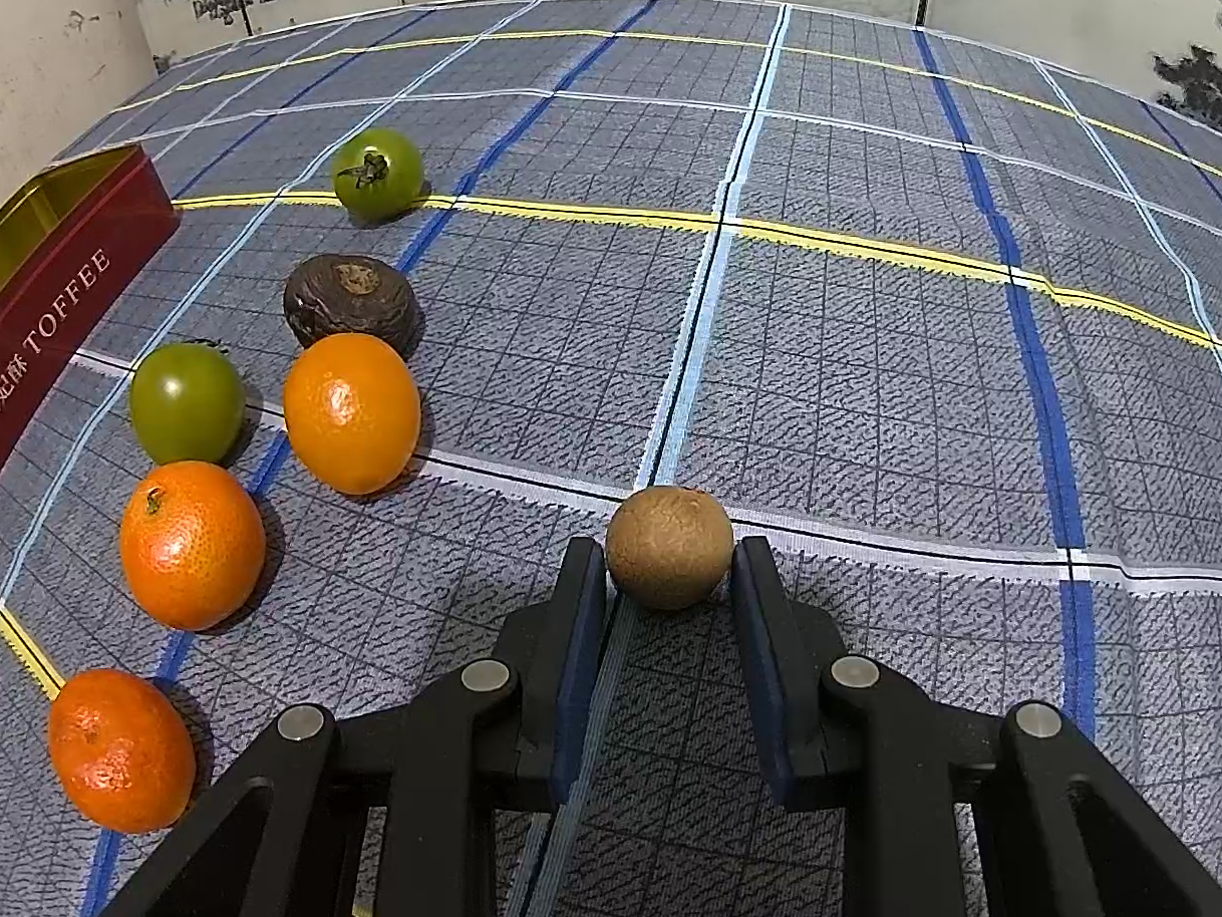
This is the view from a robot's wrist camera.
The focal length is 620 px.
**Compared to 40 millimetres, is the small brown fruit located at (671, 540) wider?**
no

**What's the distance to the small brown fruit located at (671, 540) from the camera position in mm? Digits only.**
109

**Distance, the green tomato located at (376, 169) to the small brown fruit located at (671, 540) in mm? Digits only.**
178

